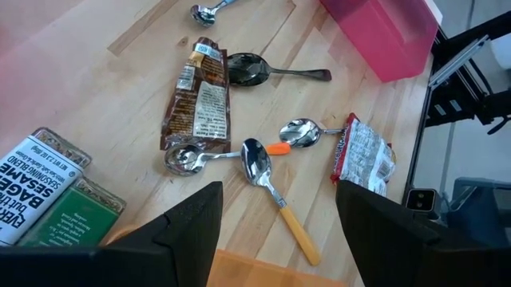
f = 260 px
The left/right gap between the gripper fingers and the Beef Flavor ramen packet at (x=364, y=166) measures 15 cm to the right.
The distance from the camera to the Beef Flavor ramen packet at (x=364, y=166) is 39 cm.
